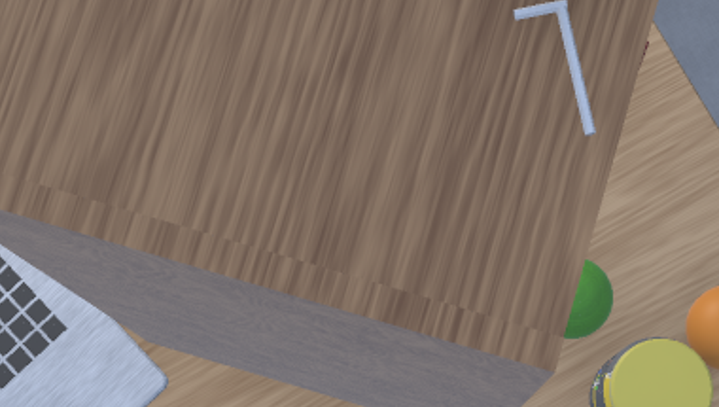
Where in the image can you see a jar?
(651, 394)

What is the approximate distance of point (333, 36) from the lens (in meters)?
0.653

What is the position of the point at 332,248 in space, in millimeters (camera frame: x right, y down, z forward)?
(-12, 19, 633)

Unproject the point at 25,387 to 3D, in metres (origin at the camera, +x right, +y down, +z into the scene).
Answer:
(-0.274, 0.151, 1.218)

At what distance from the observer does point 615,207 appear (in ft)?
4.081

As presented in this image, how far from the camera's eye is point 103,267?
0.752 m

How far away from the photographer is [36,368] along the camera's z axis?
48.06 inches

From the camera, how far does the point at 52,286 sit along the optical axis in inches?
48.60

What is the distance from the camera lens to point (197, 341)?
106.0 centimetres

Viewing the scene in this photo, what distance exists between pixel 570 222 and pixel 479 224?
0.126 ft

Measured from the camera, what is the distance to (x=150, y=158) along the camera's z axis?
0.644 m

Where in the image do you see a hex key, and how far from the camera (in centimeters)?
[570, 53], 64.3 centimeters

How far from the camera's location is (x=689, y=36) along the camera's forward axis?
6.878 feet
